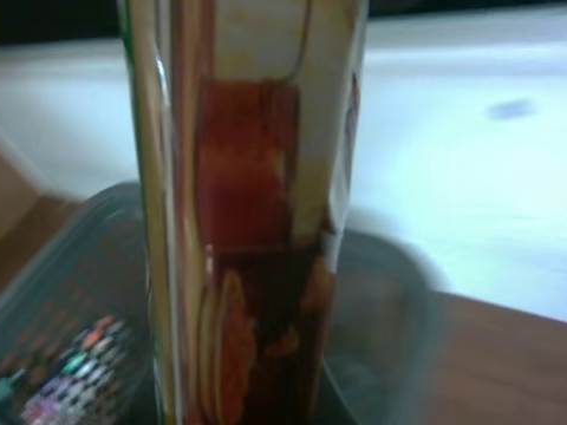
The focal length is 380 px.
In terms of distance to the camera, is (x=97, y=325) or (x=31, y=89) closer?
(x=97, y=325)

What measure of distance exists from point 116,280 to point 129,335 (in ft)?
0.272

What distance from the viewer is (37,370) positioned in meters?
0.416

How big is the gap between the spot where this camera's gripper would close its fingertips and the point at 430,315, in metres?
0.250

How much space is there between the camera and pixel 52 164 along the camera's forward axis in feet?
2.783

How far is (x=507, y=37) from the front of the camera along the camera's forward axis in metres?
0.330

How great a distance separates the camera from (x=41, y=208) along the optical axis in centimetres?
98.3

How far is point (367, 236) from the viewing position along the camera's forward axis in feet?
1.245

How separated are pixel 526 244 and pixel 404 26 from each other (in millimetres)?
282

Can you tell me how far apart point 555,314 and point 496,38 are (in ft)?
1.299

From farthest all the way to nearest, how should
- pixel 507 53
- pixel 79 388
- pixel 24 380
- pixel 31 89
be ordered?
pixel 31 89, pixel 79 388, pixel 24 380, pixel 507 53

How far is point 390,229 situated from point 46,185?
2.959 ft

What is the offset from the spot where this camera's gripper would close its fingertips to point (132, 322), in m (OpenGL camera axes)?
(-0.211, -0.128, -0.448)

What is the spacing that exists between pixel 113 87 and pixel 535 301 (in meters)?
0.658

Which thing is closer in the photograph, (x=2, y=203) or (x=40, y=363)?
(x=40, y=363)

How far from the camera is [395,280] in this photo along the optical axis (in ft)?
1.295

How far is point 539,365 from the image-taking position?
20.49 inches

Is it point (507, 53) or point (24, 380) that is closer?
point (507, 53)

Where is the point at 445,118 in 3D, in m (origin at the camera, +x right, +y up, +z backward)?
(0.151, 0.088, -0.374)

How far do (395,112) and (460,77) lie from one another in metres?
0.064

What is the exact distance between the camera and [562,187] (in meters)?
0.385

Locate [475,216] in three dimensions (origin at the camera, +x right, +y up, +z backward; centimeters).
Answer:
(21.5, -0.5, -45.5)

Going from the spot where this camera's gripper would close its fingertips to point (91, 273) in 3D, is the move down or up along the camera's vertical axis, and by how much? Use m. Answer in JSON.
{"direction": "down", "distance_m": 0.047}

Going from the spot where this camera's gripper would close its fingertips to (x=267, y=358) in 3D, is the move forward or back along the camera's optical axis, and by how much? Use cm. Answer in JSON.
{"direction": "back", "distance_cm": 3.9}

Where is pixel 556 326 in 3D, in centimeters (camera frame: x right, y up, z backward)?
(36.3, -15.2, -54.7)

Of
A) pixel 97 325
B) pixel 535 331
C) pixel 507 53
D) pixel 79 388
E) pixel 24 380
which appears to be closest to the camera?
pixel 507 53

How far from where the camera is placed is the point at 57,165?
2.771 ft
